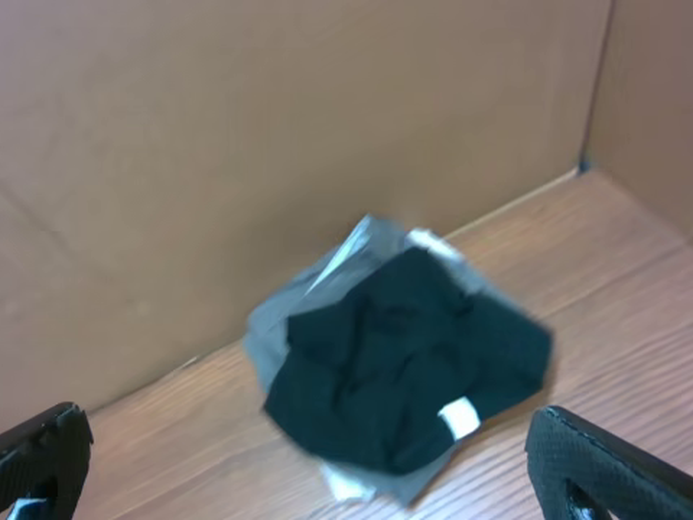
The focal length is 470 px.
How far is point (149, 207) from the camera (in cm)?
50.1
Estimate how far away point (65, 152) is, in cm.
42.6
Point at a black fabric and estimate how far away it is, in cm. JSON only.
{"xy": [416, 345], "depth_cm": 51.5}
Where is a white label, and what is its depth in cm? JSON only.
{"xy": [458, 413], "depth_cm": 48.4}
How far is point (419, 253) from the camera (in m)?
0.574
